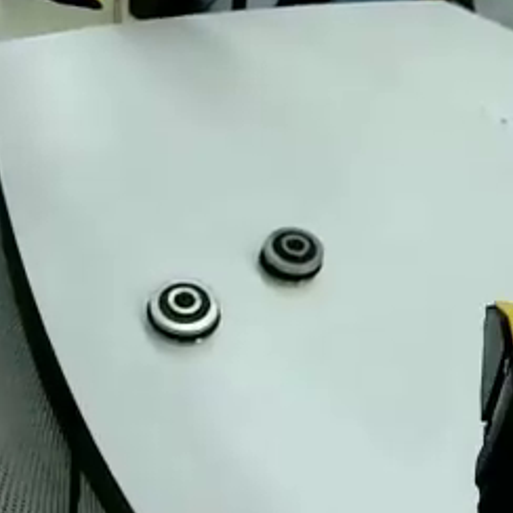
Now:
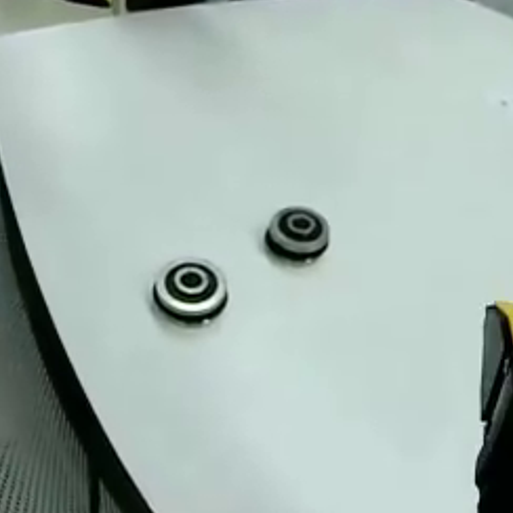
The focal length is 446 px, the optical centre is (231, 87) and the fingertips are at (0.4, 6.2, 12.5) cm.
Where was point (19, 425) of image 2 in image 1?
[15, 435]
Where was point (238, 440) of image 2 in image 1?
[228, 456]
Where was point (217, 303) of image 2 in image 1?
[210, 323]
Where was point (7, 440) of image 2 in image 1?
[3, 448]
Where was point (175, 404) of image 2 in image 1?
[167, 420]
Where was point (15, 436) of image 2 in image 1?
[11, 445]
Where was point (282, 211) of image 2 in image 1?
[276, 232]
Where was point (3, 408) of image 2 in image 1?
out of view
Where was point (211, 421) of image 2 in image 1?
[202, 437]
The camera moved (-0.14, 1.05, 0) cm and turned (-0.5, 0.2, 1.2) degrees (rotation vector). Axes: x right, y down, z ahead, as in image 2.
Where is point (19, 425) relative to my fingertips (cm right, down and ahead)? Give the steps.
Same point in image 1: (15, 435)
Lens distortion: too large to triangulate
Estimated depth ≈ 15.3 cm
Right of the camera ≈ -10.4 cm
Down from the camera ≈ 16.6 cm
Offset = (right, down, depth) - fingertips = (-10.4, 16.6, 15.3) - (0.4, 6.2, 12.5) = (-10.8, 10.4, 2.8) cm
Between the fingers? no
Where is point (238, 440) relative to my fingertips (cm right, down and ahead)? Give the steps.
Same point in image 1: (228, 456)
Lens distortion: too large to triangulate
Estimated depth ≈ 17.1 cm
Right of the camera ≈ 0.4 cm
Down from the camera ≈ 17.6 cm
Offset = (right, down, depth) - fingertips = (0.4, 17.6, 17.1) - (0.4, 6.2, 12.5) = (0.0, 11.4, 4.6) cm
Between the fingers? no
